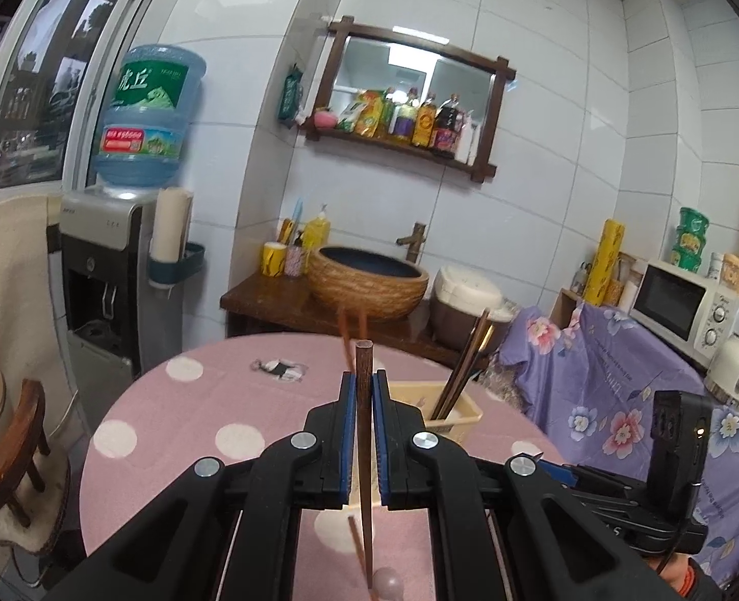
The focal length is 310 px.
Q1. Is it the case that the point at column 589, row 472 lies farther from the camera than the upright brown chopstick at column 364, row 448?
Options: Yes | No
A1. Yes

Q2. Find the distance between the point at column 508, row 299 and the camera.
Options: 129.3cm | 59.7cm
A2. 129.3cm

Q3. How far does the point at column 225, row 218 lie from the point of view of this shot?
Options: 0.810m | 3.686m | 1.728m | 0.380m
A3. 0.810m

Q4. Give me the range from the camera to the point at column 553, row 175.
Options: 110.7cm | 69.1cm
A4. 110.7cm

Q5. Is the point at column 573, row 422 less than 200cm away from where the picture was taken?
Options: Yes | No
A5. Yes

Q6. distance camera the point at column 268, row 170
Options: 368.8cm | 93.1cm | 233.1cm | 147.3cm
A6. 93.1cm

